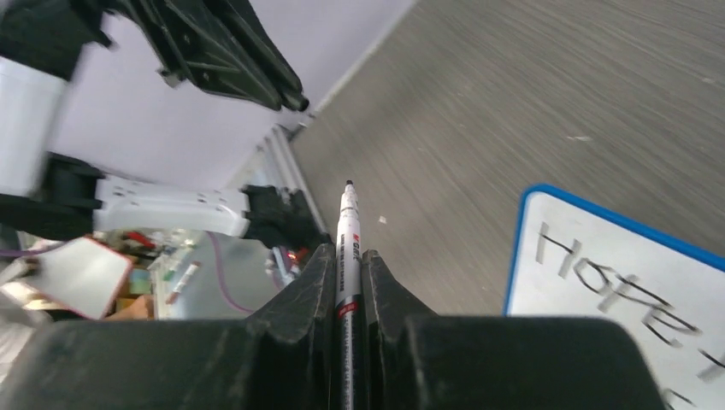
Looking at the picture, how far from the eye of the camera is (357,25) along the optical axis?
2.513 feet

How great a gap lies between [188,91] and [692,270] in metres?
0.798

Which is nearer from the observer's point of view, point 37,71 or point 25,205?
point 37,71

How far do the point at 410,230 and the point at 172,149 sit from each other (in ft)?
1.885

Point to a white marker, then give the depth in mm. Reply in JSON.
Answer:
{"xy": [348, 222], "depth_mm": 154}

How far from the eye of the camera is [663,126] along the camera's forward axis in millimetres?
391

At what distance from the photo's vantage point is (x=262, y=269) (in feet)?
2.468

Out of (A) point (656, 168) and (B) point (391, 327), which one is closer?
(B) point (391, 327)

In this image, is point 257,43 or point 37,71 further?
point 37,71

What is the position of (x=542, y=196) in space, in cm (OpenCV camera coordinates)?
(13.8, -1.0, 27.5)

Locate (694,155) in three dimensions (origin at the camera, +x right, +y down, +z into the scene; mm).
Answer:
(339, -55, 368)

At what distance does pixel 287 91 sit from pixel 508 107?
0.368 metres

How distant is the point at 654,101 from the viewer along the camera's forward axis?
0.403 metres

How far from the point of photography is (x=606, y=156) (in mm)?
418

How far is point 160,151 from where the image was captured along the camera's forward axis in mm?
802

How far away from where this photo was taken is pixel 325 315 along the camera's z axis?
8.9cm

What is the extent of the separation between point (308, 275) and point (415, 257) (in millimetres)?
444

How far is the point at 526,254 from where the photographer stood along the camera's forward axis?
321 mm
